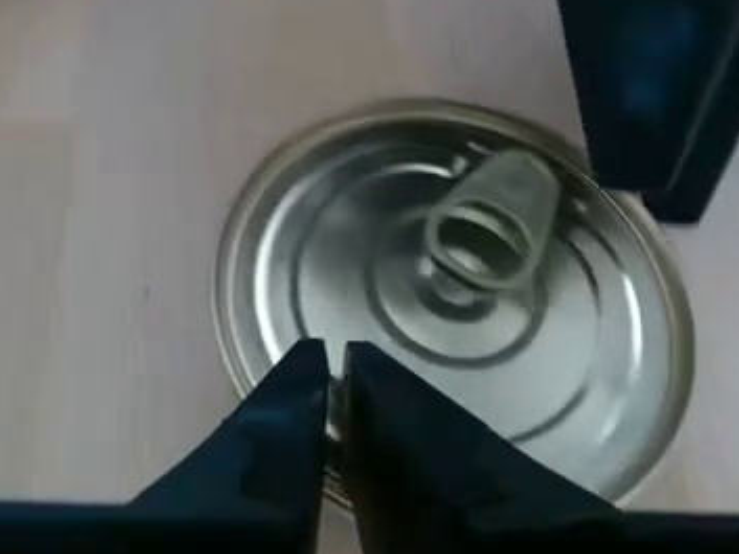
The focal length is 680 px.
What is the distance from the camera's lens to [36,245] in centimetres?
12.7

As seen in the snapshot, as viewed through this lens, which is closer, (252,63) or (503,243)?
(503,243)

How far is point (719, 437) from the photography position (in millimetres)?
142

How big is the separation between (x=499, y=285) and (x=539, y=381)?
19mm

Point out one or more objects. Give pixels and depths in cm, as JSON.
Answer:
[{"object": "silver pull-tab lid", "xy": [474, 270], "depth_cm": 13.3}]

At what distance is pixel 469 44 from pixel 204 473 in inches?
5.56

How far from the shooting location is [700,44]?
100mm

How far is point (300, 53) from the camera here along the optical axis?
0.163m

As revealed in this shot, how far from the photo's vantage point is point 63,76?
14.6 centimetres

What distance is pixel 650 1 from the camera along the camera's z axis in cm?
9.8

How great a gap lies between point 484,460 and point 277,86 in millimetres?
112

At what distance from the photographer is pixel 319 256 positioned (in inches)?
5.16

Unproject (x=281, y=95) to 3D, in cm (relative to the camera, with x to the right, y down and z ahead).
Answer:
(-2.1, -4.3, 15.6)

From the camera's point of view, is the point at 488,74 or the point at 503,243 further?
the point at 488,74

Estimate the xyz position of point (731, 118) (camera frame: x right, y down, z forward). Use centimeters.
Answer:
(5.7, -2.6, 11.7)

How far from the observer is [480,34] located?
0.578ft

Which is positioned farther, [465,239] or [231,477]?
[465,239]

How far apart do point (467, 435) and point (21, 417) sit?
0.083m
